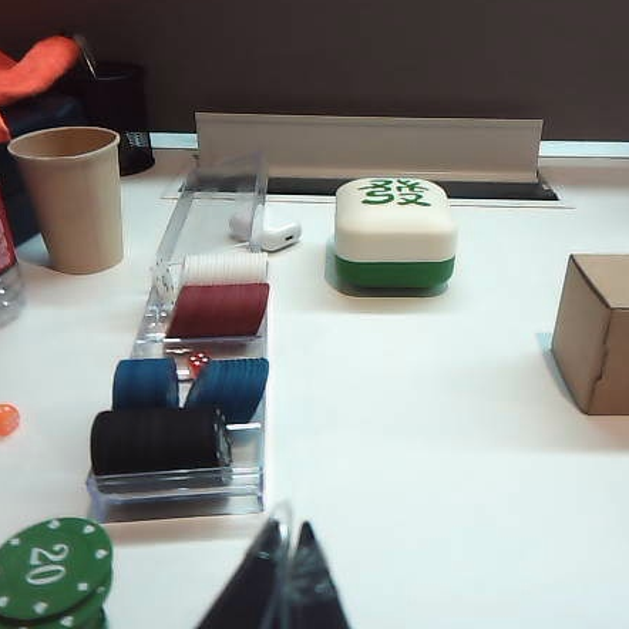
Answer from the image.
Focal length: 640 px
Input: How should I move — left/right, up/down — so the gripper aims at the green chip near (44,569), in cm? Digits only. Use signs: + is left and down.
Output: (+8.5, +9.3)
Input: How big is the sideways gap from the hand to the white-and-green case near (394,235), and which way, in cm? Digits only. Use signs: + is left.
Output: -3.7
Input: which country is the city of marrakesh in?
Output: morocco
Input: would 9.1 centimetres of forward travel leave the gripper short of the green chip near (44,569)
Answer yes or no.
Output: no
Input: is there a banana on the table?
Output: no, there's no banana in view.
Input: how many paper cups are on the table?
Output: there's one paper cup.
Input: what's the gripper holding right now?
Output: it doesn't look like it's holding anything.
